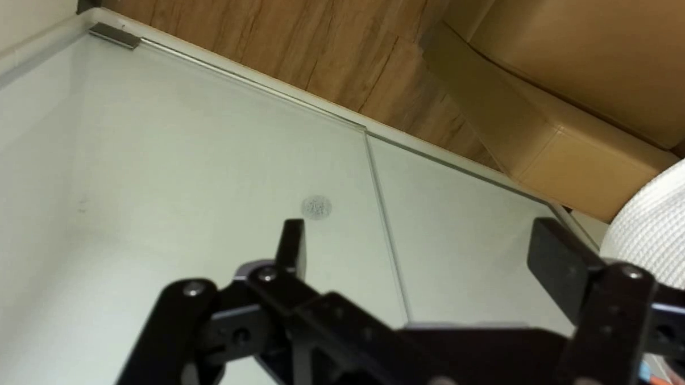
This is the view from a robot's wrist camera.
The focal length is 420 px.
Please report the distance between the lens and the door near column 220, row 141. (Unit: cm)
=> Roughly 92.2 cm.
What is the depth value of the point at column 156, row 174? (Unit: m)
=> 0.759 m from the camera.
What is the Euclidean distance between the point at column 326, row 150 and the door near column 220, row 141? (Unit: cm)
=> About 29.2 cm apart.
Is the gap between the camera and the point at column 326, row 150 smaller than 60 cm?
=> No
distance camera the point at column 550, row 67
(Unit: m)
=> About 0.717 m from the camera.
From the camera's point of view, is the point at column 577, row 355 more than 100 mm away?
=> No
